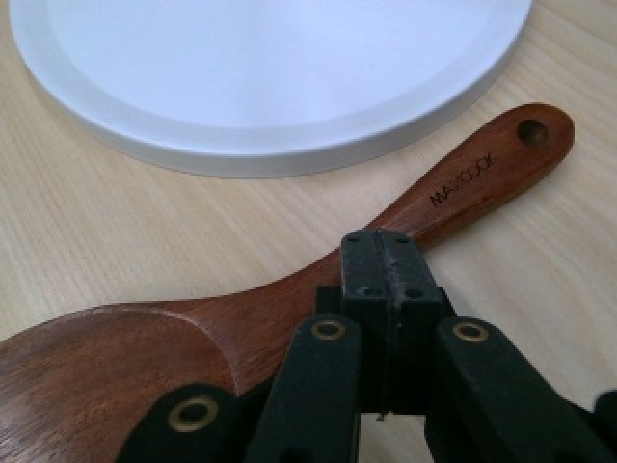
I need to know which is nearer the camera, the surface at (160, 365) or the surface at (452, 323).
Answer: surface at (452, 323)
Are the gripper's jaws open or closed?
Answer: Closed, or nearly so
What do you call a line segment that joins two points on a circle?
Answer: A line segment joining two points on a circle is called a chord.
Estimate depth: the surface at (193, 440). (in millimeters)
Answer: 52
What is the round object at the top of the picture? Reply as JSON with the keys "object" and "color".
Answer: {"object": "round, flat plate-like item with a rim", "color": "white"}
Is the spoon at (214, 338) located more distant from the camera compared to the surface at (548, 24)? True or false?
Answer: false
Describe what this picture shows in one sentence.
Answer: A black robotic gripper is positioned over a dark brown wooden utensil lying on a light wood surface, with a round white object behind it.
